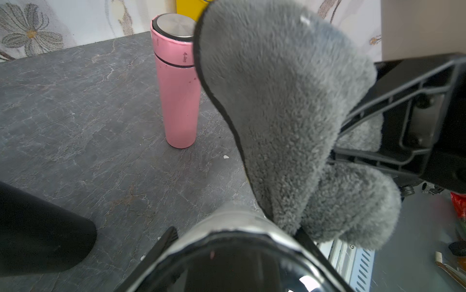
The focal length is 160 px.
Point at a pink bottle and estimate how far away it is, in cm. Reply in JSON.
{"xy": [172, 27], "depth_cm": 19.0}
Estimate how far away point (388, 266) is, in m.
0.348
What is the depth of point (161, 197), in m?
0.295
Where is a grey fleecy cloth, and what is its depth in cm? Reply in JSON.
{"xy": [285, 75], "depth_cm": 6.9}
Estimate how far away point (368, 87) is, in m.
0.079
